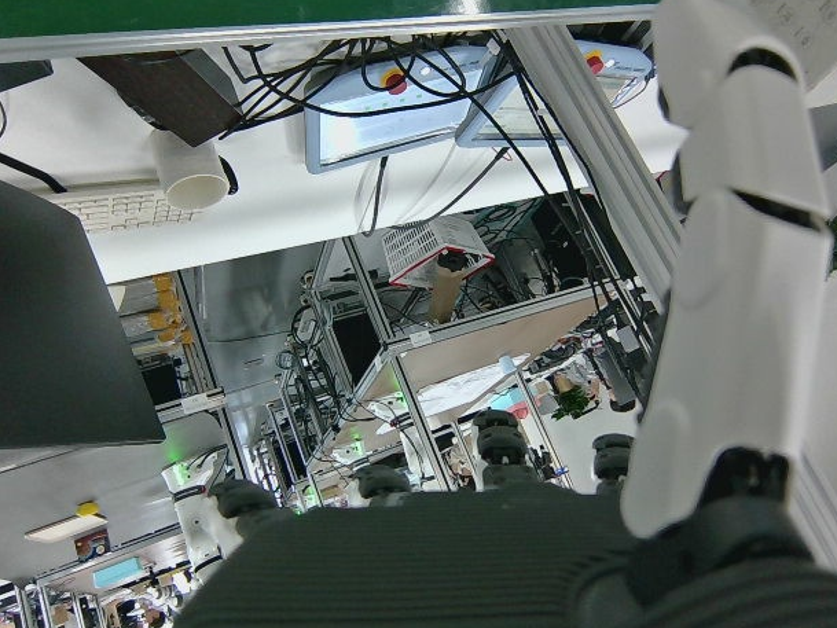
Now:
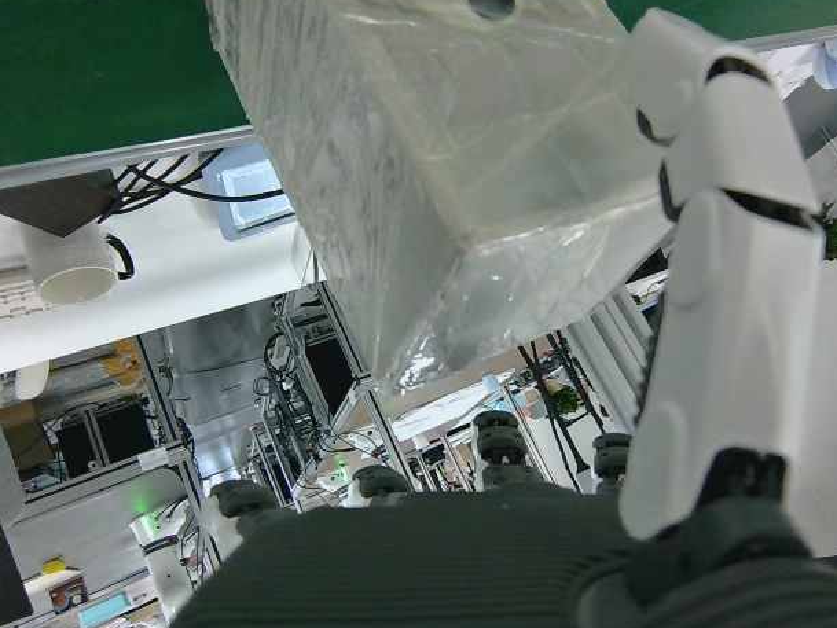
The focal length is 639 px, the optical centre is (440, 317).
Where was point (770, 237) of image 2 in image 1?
moved
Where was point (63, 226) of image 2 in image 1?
[197, 135]
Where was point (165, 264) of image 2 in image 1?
[253, 194]
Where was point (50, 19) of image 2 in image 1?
out of view
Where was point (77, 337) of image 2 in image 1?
[168, 257]
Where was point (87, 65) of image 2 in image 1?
out of view
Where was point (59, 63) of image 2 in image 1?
out of view
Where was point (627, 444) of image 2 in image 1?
on the gripper
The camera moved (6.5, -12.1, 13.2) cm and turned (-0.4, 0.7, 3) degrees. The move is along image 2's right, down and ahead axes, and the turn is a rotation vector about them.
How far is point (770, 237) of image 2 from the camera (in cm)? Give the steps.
Same point in image 1: it moved, so can't triangulate
Estimated depth: about 9.3 cm
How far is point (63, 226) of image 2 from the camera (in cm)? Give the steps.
Same point in image 1: (197, 135)
Lens distortion: small
With the camera's turn undone = (197, 135) rotated by (0.4, -0.7, -3) degrees = (178, 143)
Parallax in x = 178 - 63 = 115 px
Pixels from centre = 178 - 440 = -262 px
Depth = (focal length * move right - pixels from centre * move ahead) / parallax = (639 * 6.5 - (-262) * 13.2) / 115 = (4153.5 - (-3458.4)) / 115 = 7611.9 / 115 = 66.2 cm
